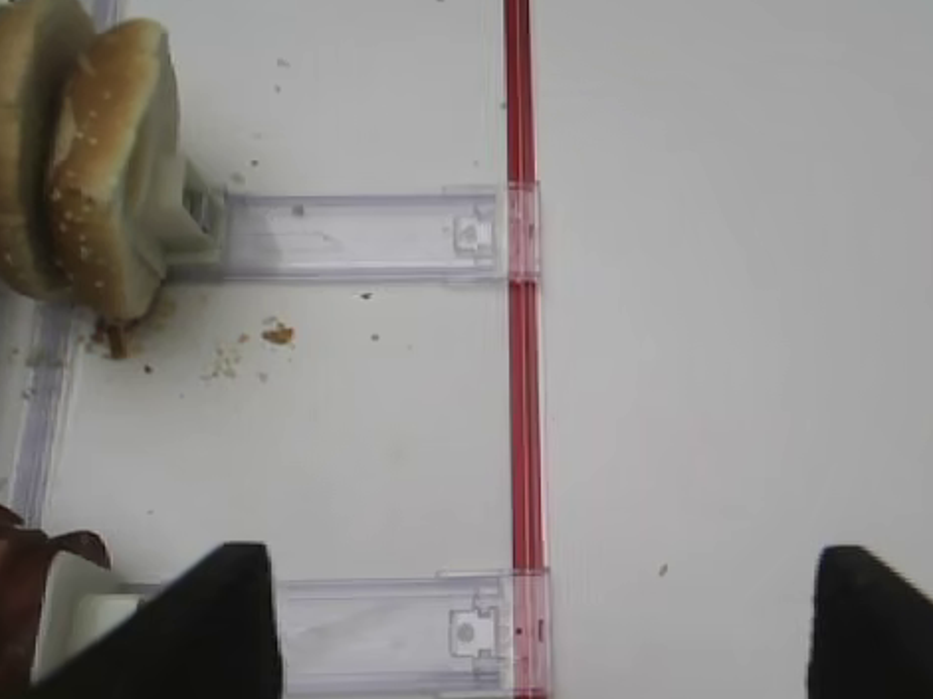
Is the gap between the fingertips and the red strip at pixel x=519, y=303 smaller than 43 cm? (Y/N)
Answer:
Y
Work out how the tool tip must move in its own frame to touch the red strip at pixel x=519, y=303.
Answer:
left 0.8 cm, down 3.8 cm, forward 23.3 cm
